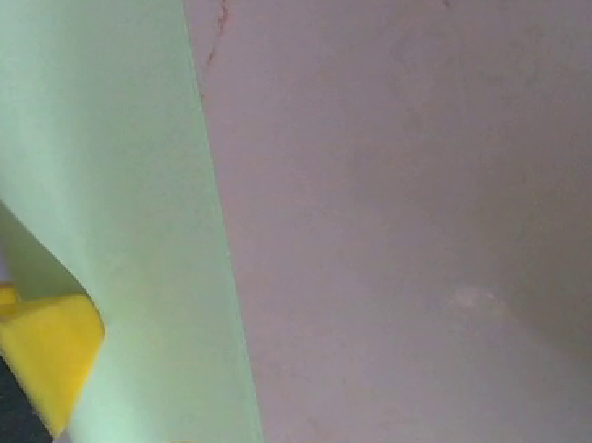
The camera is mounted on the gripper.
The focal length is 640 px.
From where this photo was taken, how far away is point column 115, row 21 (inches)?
About 5.3 inches

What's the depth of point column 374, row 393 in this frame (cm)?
About 12.5 centimeters

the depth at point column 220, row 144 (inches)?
About 5.0 inches

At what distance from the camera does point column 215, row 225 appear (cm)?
About 13.8 centimeters

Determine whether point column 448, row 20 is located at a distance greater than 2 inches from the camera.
Yes

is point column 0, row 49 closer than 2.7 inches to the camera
No

